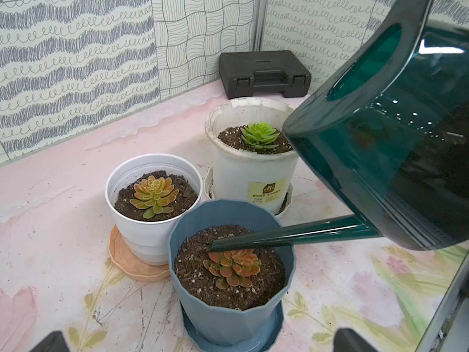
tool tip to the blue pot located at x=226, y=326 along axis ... 12.5 centimeters
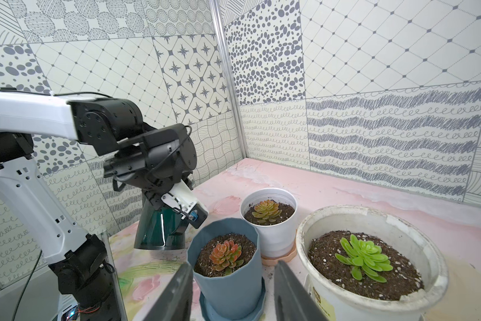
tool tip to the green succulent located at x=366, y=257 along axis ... 11.6 centimeters
